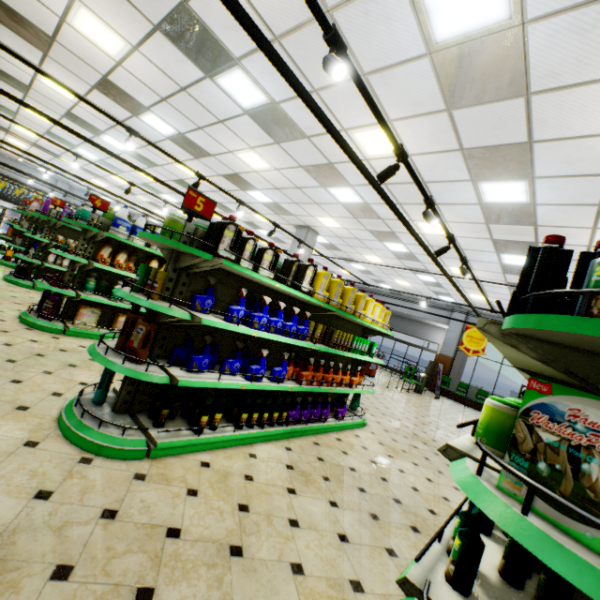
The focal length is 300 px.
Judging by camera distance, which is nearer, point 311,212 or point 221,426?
point 221,426

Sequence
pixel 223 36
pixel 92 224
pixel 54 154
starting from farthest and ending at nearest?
1. pixel 54 154
2. pixel 92 224
3. pixel 223 36

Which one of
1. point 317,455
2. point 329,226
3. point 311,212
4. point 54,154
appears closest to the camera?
point 317,455

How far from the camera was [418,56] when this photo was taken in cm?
354

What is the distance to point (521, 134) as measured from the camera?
4.12 meters

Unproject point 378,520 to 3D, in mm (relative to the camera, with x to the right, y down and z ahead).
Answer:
(775, 2185, 2969)

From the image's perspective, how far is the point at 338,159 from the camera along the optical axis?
6.29 m

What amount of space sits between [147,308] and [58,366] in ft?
6.15

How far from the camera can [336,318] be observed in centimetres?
542

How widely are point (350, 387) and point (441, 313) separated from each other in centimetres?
1480

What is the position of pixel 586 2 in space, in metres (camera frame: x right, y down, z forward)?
(2.46, -2.56, 2.58)

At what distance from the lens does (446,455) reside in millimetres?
1323

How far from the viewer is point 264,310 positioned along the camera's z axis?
11.3 ft

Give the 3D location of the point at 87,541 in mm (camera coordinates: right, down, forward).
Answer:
(-1250, 1422, 1767)

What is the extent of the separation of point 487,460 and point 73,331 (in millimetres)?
6190

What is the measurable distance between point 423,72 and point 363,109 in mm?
1095

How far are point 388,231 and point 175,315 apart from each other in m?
7.95

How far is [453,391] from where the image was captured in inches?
622

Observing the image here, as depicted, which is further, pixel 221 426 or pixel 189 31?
pixel 189 31

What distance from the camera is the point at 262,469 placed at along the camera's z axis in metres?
3.17

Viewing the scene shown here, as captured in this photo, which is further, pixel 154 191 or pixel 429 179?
pixel 154 191

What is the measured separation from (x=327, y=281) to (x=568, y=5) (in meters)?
3.39

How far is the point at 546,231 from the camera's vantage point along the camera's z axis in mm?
6266
